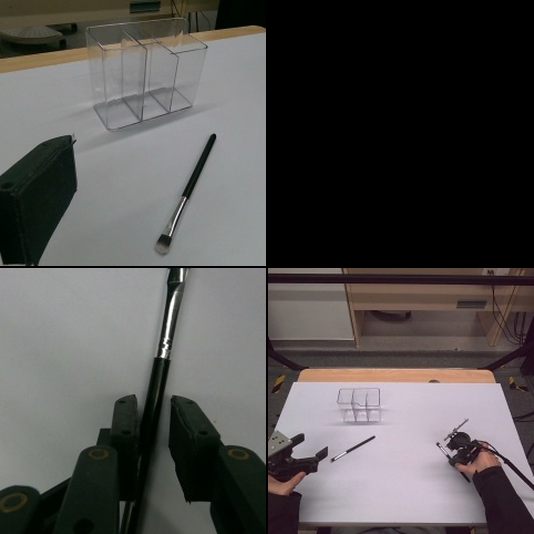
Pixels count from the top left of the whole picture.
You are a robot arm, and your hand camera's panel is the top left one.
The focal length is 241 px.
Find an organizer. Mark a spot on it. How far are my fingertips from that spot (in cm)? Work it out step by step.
Where the fingertips would meet: pixel (172, 148), depth ≈ 11.4 cm
Organizer: pixel (144, 71), depth ≈ 25.2 cm
Ahead = object depth - fingertip depth = 25.2 - 11.4 = 13.8 cm
Right of the fingertips ≈ -1.8 cm
Down from the fingertips ≈ -7.2 cm
Straight-line distance = √(ahead² + right² + down²) = √(13.8² + (-1.8)² + (-7.2)²) = 15.7 cm
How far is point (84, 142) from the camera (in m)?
0.27
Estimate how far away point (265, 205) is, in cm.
22.7
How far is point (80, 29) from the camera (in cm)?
208.6
